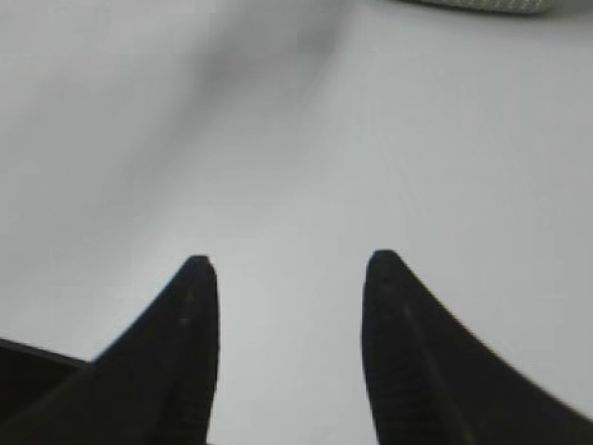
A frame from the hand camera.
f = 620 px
Which one is more in the foreground, the spot at pixel 234,388 or the spot at pixel 528,203?
Options: the spot at pixel 234,388 | the spot at pixel 528,203

the spot at pixel 234,388

How far into the scene is the spot at pixel 208,42, counting from the camera?
Options: 28 cm | 16 cm | 49 cm | 85 cm

49 cm

Is the spot at pixel 374,60 less than 78 cm away from where the picture was taken?
Options: No | Yes

Yes

For the spot at pixel 324,12 and the spot at pixel 23,190, which is farther from the camera?
Options: the spot at pixel 23,190 | the spot at pixel 324,12

the spot at pixel 324,12

How far away does the spot at pixel 376,216 sit from the point where this was shot?
Options: 97 cm | 39 cm | 153 cm | 62 cm

39 cm

Next, the distance between the spot at pixel 208,42 and the spot at pixel 376,216.
Options: 21 cm | 31 cm | 14 cm

21 cm

